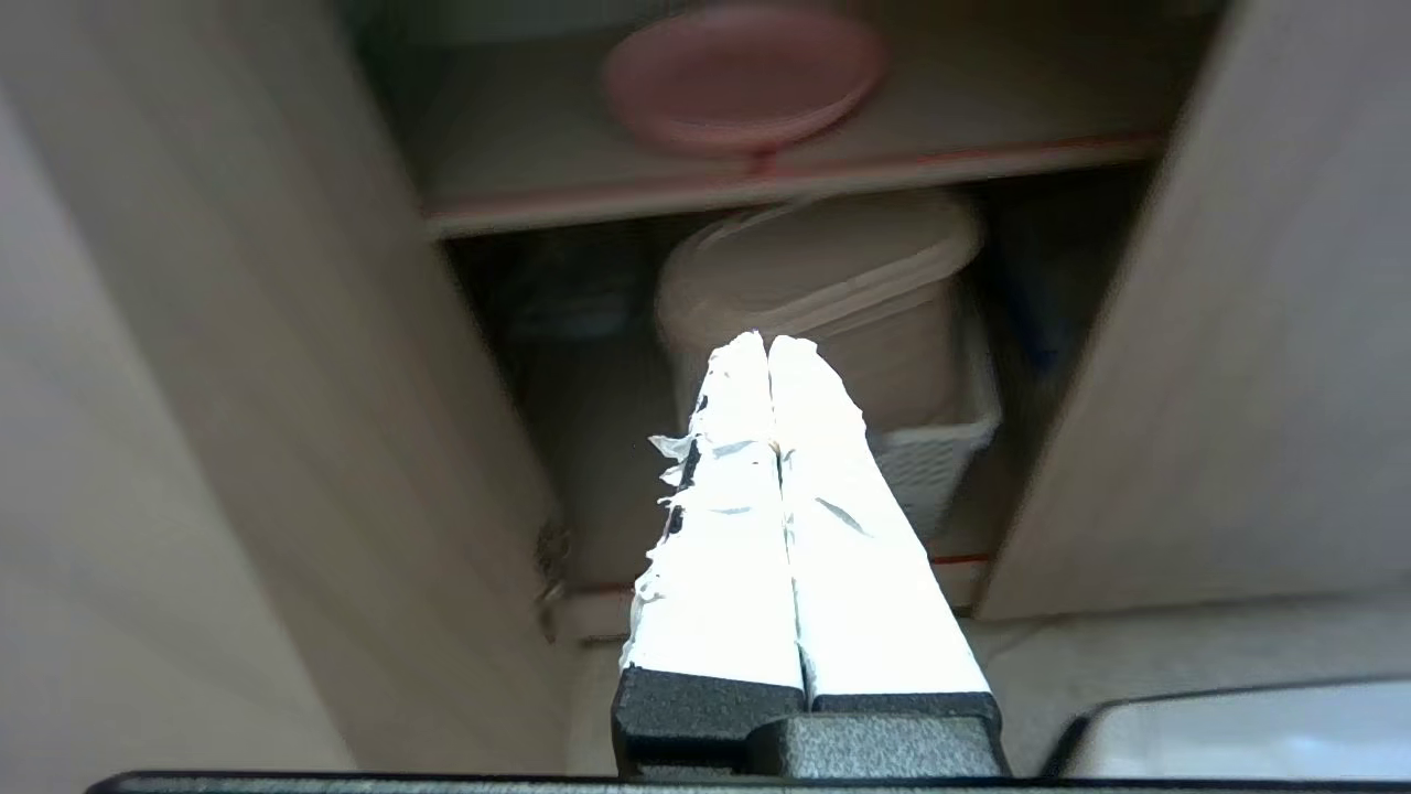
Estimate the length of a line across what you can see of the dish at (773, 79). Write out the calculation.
Actual size ≈ 19.9 cm
Opposite edges: (603, 79), (880, 79)
Size in the image = 880 - 603 = 277 px
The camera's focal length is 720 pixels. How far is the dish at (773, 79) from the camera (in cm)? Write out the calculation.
Distance from the camera = focal length · actual size / size in the image = 720 · 19.9 / 277 = 51.7 cm
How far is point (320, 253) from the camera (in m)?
0.337
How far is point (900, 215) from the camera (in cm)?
54.9
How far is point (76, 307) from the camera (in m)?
0.220
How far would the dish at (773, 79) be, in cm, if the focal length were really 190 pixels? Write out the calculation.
Distance from the camera = focal length · actual size / size in the image = 190 · 19.9 / 277 = 13.6 cm
